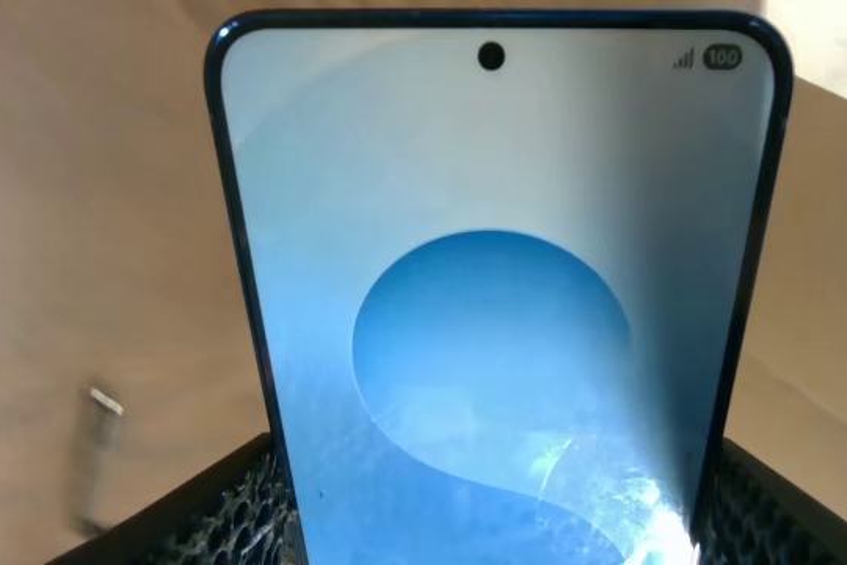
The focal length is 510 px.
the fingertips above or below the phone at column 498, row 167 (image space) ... below
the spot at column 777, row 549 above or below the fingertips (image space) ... below
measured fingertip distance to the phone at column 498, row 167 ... 0.055 meters
